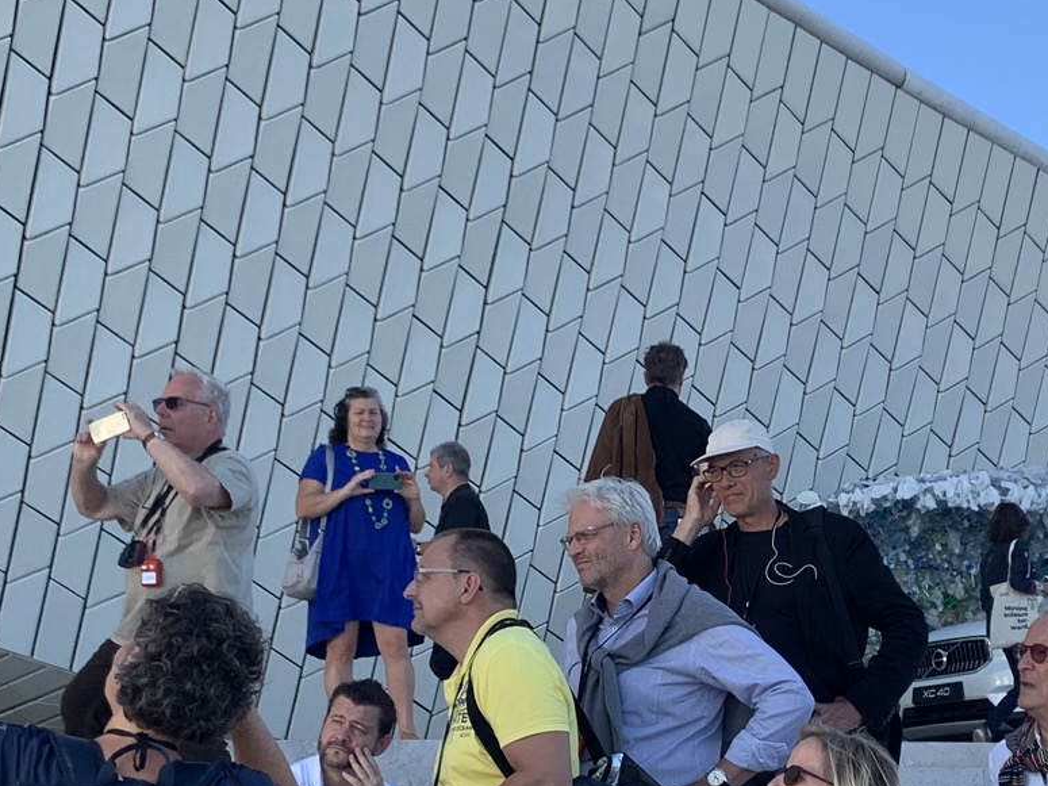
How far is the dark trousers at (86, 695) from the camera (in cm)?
326.4
